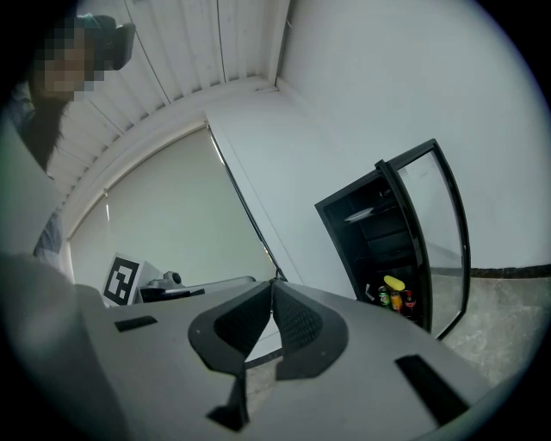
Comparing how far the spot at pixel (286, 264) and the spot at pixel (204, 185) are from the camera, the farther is the spot at pixel (204, 185).
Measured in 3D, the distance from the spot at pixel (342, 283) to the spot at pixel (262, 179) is 118cm.
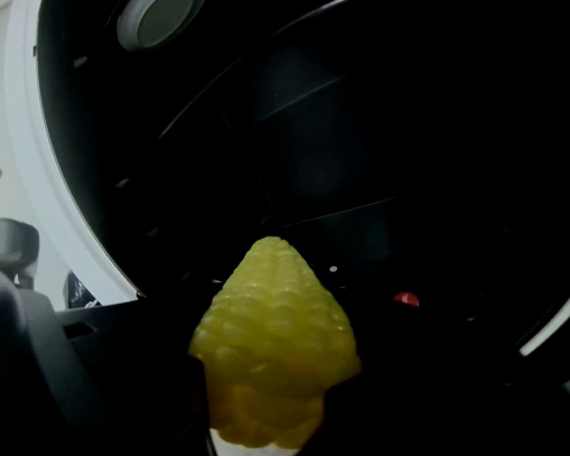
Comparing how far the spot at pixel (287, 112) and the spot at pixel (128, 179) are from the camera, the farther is the spot at pixel (287, 112).
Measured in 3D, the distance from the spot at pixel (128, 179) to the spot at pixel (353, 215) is 40cm.
